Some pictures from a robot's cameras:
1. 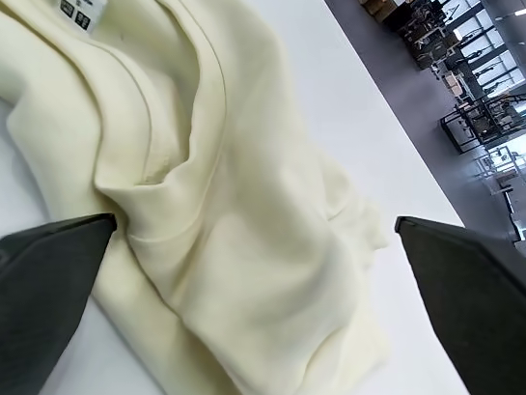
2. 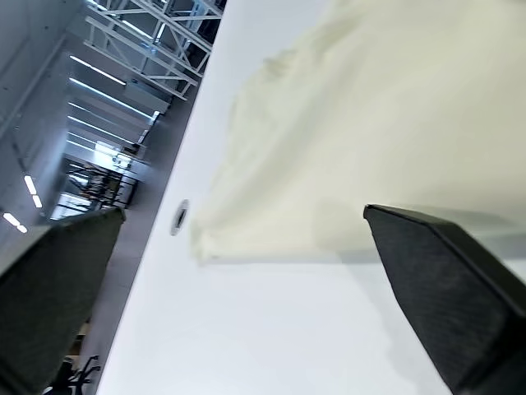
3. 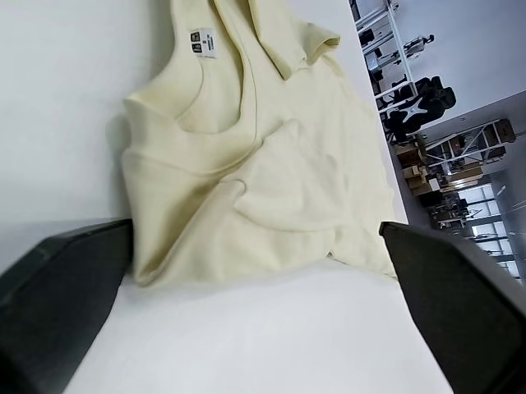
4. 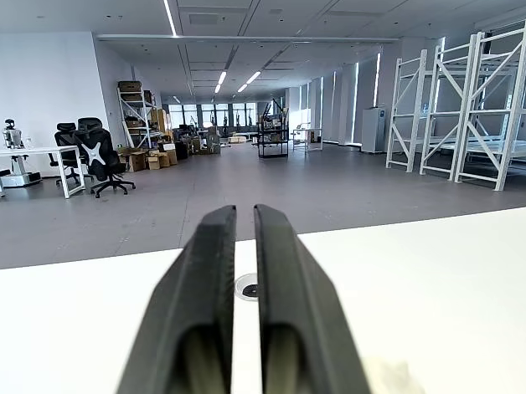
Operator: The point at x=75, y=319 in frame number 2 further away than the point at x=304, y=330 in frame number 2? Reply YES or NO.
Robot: NO
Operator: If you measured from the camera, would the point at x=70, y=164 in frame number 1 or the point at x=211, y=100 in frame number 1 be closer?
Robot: For the point at x=70, y=164 in frame number 1 versus the point at x=211, y=100 in frame number 1, closer to the camera is the point at x=70, y=164 in frame number 1.
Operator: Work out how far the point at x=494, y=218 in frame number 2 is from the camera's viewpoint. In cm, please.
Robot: The camera is separated from the point at x=494, y=218 in frame number 2 by 9.4 centimeters.
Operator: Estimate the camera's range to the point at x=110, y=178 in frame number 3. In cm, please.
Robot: The camera is separated from the point at x=110, y=178 in frame number 3 by 9.6 centimeters.
